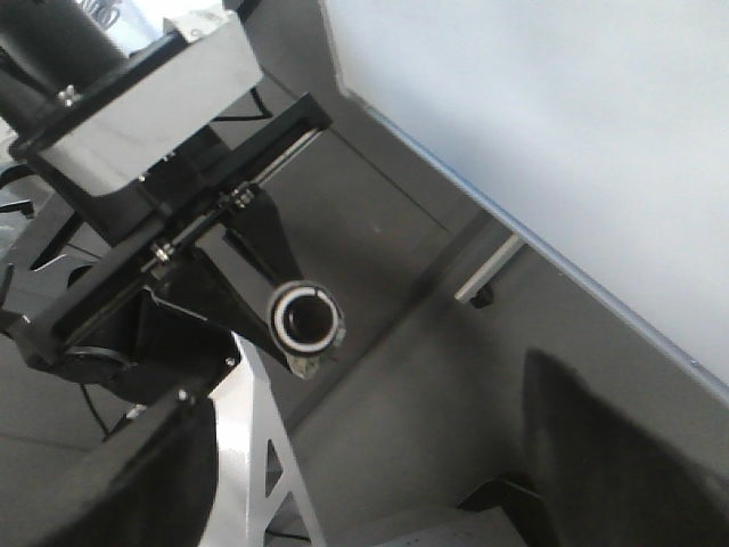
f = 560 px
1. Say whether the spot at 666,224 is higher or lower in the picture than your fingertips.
In the picture, the spot at 666,224 appears higher than the fingertips.
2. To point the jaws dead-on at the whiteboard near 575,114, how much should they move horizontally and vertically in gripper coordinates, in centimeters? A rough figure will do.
Move the gripper 14 centimeters to the right and 3 centimeters up.
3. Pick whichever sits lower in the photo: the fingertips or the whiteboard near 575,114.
In the photo, the fingertips appear lower than the whiteboard near 575,114.
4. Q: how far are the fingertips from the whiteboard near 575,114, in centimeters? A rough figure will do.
Something like 32 centimeters.
